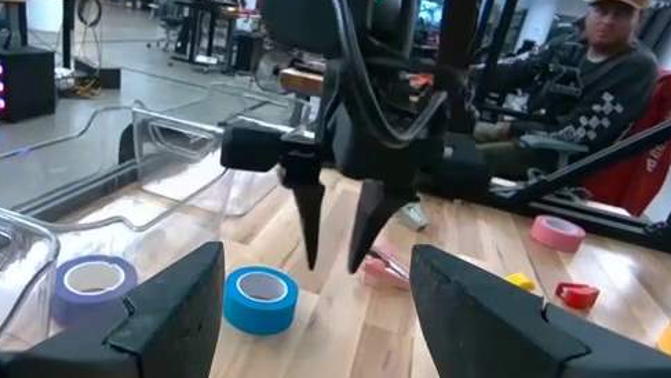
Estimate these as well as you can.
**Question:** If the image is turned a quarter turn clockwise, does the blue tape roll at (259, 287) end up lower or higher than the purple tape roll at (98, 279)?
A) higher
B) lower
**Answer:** B

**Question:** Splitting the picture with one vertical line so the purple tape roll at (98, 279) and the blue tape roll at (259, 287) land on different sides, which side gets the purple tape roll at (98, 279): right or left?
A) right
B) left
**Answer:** B

